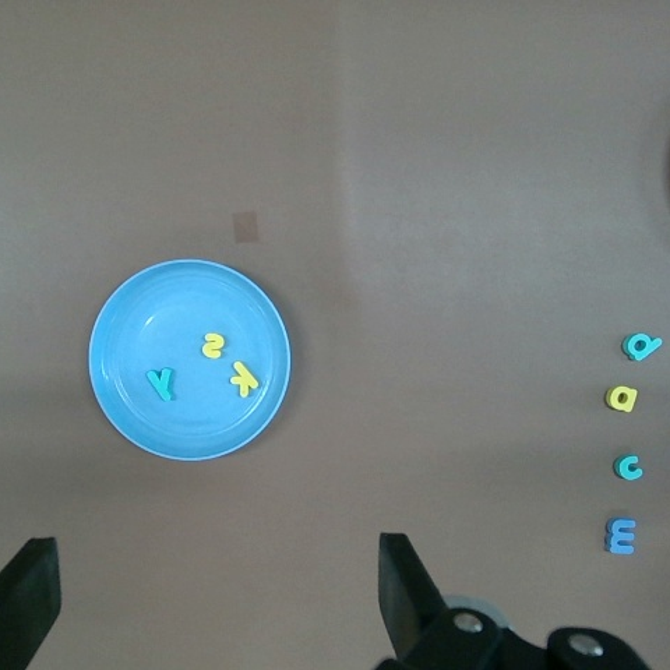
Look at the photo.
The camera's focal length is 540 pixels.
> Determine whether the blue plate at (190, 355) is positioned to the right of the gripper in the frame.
no
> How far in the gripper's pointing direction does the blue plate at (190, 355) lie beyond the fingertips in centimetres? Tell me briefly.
Around 39 cm forward.
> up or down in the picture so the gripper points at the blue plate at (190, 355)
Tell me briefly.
Up, in its own frame.
